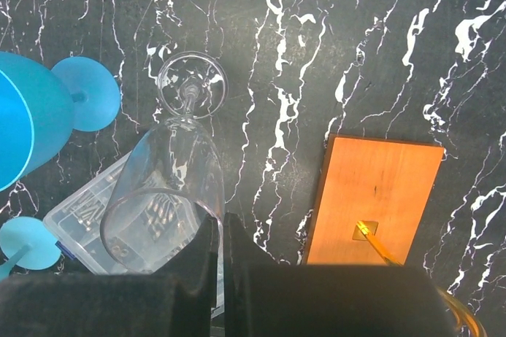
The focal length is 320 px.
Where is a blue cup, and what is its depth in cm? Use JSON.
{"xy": [1, 109], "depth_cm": 24.1}
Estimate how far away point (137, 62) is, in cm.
31.2
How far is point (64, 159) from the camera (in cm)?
34.7
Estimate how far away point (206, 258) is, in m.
0.089
